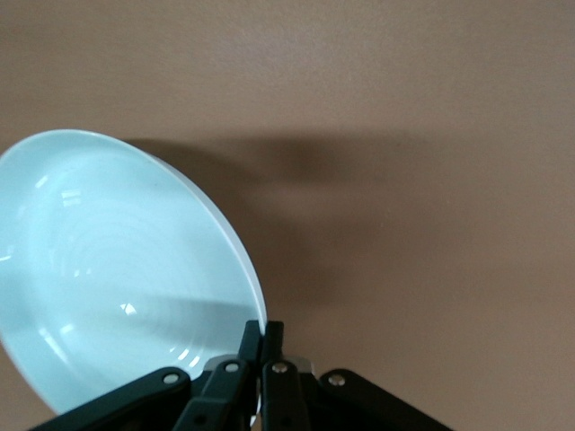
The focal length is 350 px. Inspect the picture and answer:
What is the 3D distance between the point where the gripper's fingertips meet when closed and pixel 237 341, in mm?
22

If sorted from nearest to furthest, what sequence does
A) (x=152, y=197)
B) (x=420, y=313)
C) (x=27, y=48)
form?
(x=152, y=197), (x=27, y=48), (x=420, y=313)

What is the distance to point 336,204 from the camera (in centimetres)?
21.7

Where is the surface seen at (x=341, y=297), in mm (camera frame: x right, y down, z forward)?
(36, 56, 239)

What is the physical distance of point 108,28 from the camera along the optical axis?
0.611 feet

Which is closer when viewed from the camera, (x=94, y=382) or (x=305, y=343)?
(x=94, y=382)

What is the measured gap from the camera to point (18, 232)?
0.184 m

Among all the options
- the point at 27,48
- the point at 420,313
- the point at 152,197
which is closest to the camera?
the point at 152,197

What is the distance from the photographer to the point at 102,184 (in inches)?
6.76

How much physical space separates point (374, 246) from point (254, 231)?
0.078 m

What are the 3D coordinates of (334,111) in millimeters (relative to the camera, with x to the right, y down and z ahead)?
(26, -61, 200)

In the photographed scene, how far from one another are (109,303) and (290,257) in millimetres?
111

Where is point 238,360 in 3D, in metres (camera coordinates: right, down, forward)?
(-0.018, 0.050, 0.121)

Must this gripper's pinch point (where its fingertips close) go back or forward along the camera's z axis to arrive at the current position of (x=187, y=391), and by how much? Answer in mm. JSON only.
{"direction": "back", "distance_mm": 54}

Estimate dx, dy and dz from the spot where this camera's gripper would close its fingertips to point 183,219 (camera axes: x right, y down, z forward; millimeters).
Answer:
(-41, -58, 5)

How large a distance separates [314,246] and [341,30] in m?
0.127

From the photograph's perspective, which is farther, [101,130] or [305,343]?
[305,343]

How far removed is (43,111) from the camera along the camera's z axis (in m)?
0.201

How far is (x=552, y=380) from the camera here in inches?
10.29

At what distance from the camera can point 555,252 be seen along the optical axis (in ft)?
0.746

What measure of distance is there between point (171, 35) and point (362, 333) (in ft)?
0.738

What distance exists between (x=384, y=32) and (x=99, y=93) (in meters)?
0.163

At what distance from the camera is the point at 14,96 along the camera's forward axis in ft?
0.650

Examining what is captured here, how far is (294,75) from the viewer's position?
0.194m

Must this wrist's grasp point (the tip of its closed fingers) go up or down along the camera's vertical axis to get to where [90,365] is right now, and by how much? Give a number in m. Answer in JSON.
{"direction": "down", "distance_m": 0.029}

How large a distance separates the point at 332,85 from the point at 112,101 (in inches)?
4.97

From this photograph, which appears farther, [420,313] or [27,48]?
[420,313]
